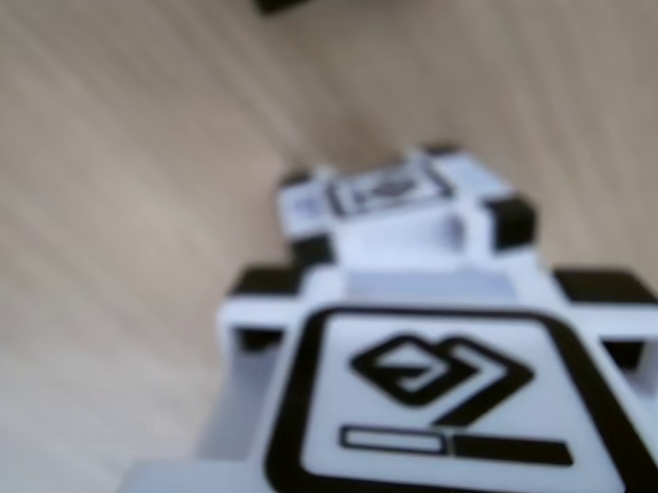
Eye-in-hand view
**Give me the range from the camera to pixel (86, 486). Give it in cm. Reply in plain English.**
The distance between the lens and pixel (86, 486) is 16.3cm.

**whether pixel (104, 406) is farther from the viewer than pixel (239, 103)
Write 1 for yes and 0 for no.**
1

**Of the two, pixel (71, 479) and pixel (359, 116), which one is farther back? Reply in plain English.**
As for pixel (71, 479) and pixel (359, 116), the farther away is pixel (71, 479).

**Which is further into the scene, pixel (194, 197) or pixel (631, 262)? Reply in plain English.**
In terms of distance to the camera, between pixel (194, 197) and pixel (631, 262) the larger belongs to pixel (631, 262).

